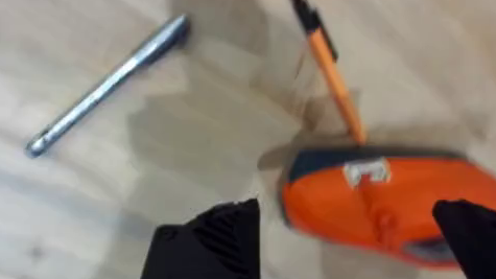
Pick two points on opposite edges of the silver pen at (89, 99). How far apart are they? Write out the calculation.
Actual span ≈ 14.4 cm
Opposite edges: (26, 150), (189, 20)
Span in pixels = √((189 − 26)² + (150 − 20)²) = 208 px
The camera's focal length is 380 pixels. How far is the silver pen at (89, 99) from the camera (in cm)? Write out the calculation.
Depth = focal length × actual span ÷ span in pixels = 380 × 14.4 ÷ 208 = 26.3 cm
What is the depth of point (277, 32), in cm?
28.8
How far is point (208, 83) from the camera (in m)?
0.289
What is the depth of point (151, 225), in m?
0.325
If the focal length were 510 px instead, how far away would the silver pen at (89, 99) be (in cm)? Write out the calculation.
Depth = focal length × actual span ÷ span in pixels = 510 × 14.4 ÷ 208 = 35.3 cm
